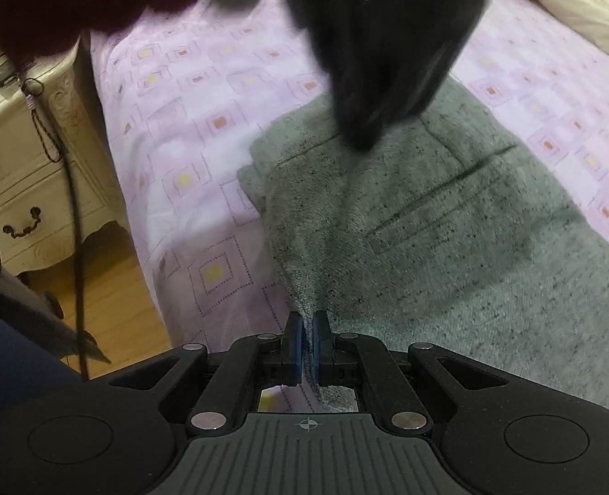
**Question:** Find the real distance, not the image one, between the spot at (235, 48) and the spot at (508, 255). Answer in mm. Leave out the unit.
**Answer:** 329

**Question:** Find the real distance, not the image one, between the spot at (459, 467) and the spot at (189, 96). Answer in mm. Leave out the unit.
**Answer:** 324

**Question:** Find the real distance, not the image one, between the spot at (355, 322) and the spot at (222, 111). Answer in mm. Leave out the unit.
**Answer:** 208

**Question:** Tell which is farther away: the spot at (355, 322) or the spot at (235, 48).
**Answer:** spot at (235, 48)

**Question:** Need depth of the spot at (281, 43) from the camera. Answer in mm. Leave out the unit.
**Answer:** 323

**Question:** What's the depth to the spot at (222, 111) (mm)? Leave out the unit.
**Answer:** 265

**Question:** Give me the range from the camera to the spot at (508, 255). Answer in mm. Leave out the unit.
**Answer:** 168

**Question:** Given 600mm, is the spot at (189, 96) nearer the camera than that? Answer yes or no.
**Answer:** yes

